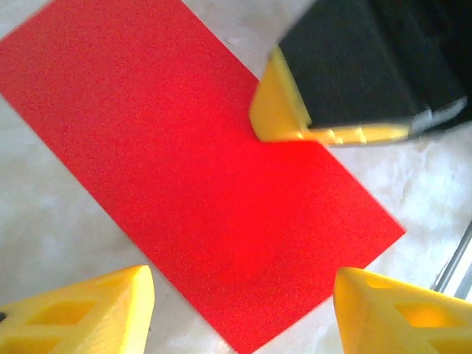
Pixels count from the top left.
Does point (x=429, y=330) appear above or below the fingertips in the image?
Below.
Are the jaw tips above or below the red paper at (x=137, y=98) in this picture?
Below.
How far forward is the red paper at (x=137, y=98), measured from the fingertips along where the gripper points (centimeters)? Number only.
10.5
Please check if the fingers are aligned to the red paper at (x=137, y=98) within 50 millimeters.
No.
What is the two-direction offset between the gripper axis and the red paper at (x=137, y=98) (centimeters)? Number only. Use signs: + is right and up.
(-5.9, 2.9)
